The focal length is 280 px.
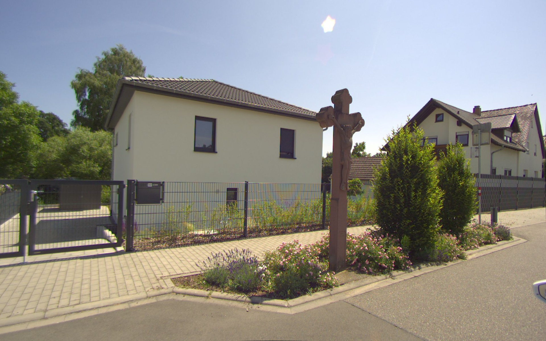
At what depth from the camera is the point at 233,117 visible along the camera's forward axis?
1207 centimetres

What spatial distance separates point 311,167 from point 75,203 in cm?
1821

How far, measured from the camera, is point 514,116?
93.3 ft

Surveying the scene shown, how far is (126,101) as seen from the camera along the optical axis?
1154 centimetres

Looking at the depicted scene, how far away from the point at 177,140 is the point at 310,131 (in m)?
6.77

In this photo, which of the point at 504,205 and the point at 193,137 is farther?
the point at 504,205

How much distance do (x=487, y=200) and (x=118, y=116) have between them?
63.9 ft

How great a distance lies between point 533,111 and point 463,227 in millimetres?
31122

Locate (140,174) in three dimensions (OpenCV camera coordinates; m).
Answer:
(-4.86, 0.06, 10.11)

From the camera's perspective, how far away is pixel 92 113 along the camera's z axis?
3642 cm

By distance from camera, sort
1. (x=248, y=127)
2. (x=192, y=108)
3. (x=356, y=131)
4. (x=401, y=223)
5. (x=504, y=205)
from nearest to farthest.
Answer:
(x=356, y=131)
(x=401, y=223)
(x=192, y=108)
(x=248, y=127)
(x=504, y=205)

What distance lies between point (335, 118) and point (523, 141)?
3280 cm

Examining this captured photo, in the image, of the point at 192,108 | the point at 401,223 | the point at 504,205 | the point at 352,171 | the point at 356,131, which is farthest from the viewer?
the point at 352,171

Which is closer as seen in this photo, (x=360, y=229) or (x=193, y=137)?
(x=360, y=229)

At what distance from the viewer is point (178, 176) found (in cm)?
1086

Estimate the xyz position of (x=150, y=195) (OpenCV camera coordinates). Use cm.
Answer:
(-242, 43, 541)

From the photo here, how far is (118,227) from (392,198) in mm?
12343

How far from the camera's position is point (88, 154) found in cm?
2801

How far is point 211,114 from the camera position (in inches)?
454

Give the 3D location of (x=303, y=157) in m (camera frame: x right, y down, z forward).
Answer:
(1.43, -0.73, 14.27)

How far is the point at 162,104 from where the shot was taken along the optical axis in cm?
1050

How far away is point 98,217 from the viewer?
57.7 ft

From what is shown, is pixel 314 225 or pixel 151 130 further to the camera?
pixel 151 130
